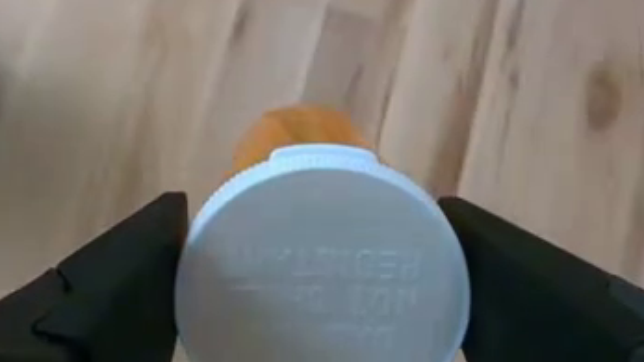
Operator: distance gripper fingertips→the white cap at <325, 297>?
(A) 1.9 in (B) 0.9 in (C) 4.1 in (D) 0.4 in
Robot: (B)
